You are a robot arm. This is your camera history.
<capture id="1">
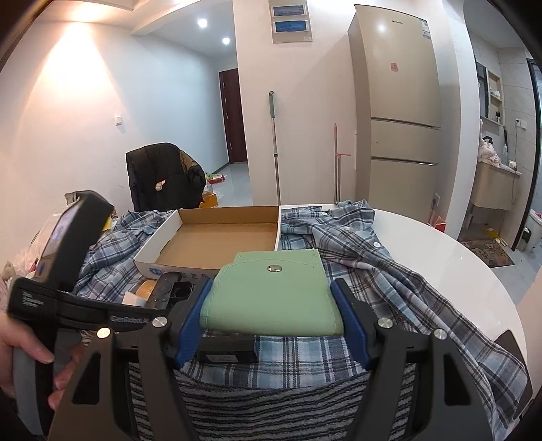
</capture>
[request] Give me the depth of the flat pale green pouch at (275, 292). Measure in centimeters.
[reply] Approx. 11.2 centimeters.
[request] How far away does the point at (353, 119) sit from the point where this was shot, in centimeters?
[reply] Approx. 143.7 centimeters.
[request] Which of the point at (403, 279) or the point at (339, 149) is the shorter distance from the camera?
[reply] The point at (403, 279).
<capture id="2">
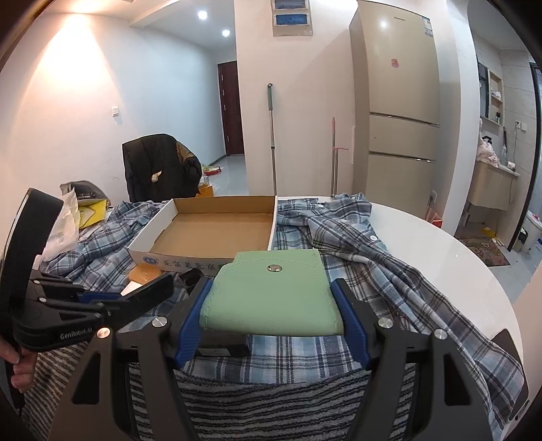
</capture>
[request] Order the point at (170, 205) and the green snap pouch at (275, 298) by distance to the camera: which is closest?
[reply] The green snap pouch at (275, 298).
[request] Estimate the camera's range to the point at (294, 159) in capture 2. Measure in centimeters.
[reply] Approx. 169.9 centimeters.
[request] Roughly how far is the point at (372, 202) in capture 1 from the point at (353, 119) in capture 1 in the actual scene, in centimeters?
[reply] Approx. 72.4 centimeters.
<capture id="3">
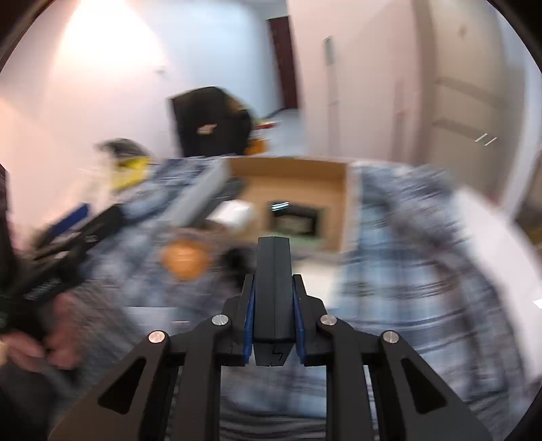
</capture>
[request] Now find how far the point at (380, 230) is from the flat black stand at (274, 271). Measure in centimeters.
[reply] Approx. 20.4 centimeters.
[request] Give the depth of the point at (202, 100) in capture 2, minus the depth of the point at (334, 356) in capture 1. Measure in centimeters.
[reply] 295.0 centimeters.
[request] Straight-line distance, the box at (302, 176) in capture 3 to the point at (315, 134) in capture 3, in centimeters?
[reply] Approx. 146.3 centimeters.
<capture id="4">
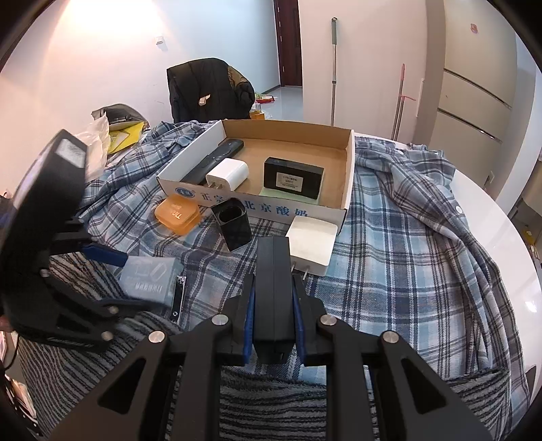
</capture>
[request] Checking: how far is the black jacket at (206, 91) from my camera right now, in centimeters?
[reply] Approx. 121.2 centimeters.
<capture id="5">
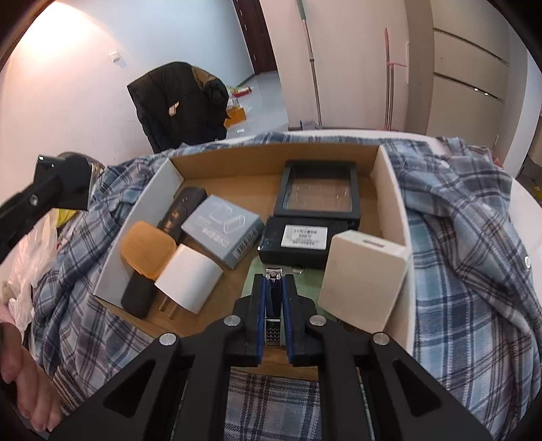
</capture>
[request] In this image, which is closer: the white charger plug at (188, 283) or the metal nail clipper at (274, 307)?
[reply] The metal nail clipper.
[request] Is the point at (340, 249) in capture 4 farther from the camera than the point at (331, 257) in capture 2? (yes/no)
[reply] No.
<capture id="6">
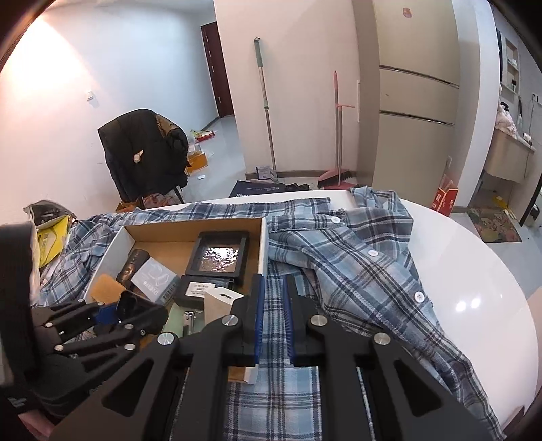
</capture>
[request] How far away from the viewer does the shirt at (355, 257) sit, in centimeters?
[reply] Approx. 22.2 centimeters.
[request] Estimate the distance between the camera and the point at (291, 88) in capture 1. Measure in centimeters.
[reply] Approx. 142.0 centimeters.
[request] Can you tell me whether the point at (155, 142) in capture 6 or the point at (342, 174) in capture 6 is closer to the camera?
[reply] The point at (155, 142) in capture 6.
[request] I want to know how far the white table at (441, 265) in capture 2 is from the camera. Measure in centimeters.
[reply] Approx. 27.1 centimeters.
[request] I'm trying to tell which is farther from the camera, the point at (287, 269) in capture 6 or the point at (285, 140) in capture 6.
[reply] The point at (285, 140) in capture 6.
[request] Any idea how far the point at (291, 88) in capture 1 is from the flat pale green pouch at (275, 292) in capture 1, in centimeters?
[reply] Approx. 175.3 centimeters.
